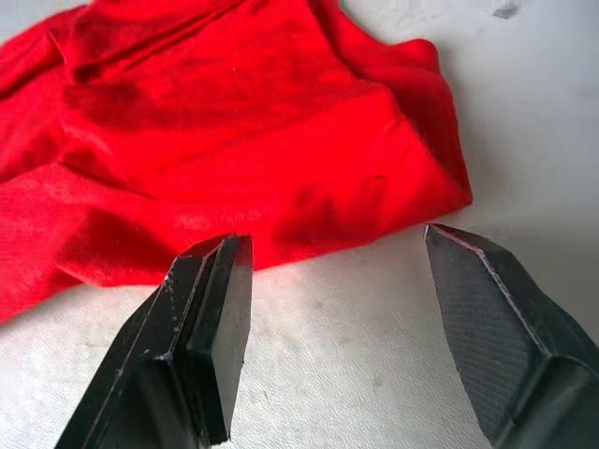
the spot at pixel (x=221, y=75) z distance from camera = 175 millimeters.
the spot at pixel (x=479, y=290) vs the spot at pixel (x=53, y=43) nearer = The spot at pixel (x=479, y=290).
the spot at pixel (x=290, y=205) depth from viewpoint = 118 millimeters.
camera range to the spot at pixel (x=329, y=395) = 105 millimeters.
